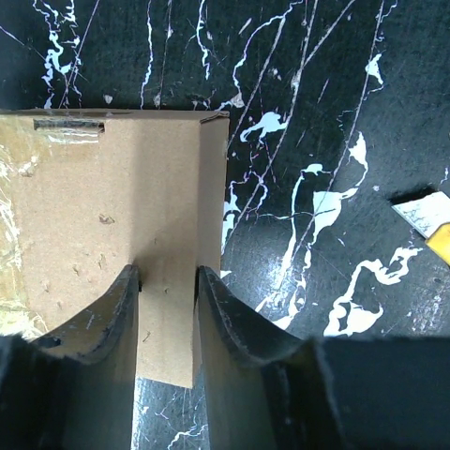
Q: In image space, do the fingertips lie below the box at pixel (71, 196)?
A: Yes.
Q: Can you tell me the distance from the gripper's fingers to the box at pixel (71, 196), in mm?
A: Roughly 51 millimetres.
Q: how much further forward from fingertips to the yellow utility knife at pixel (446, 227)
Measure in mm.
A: Around 19 millimetres forward.
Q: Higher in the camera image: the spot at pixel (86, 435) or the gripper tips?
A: In the camera image, the gripper tips appear higher than the spot at pixel (86, 435).
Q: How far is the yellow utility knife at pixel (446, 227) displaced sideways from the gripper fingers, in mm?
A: 117 millimetres to the right, more or less.
